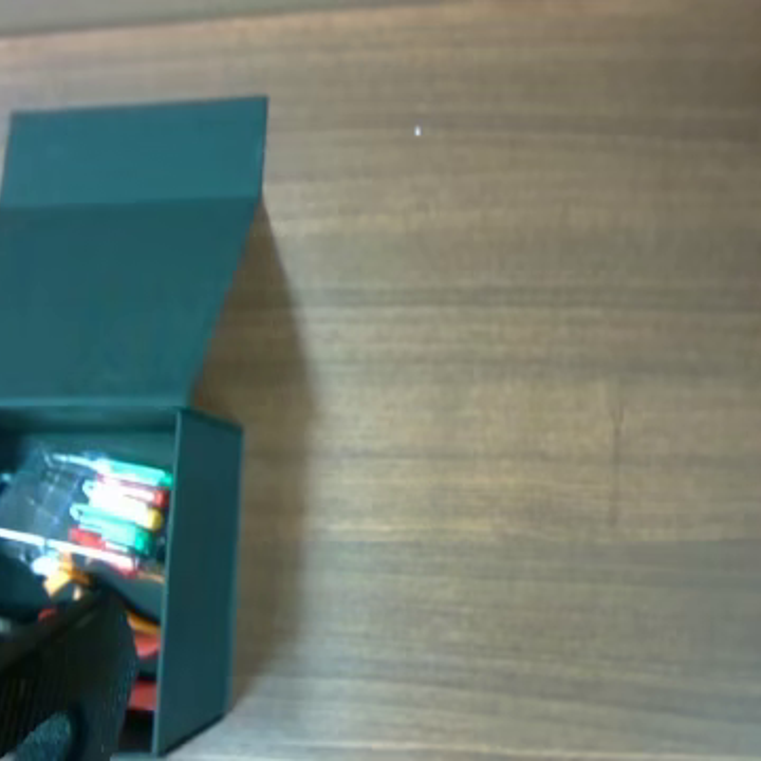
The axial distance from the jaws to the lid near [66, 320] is 32 centimeters.
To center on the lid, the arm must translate left.
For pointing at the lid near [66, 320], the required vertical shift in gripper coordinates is down.
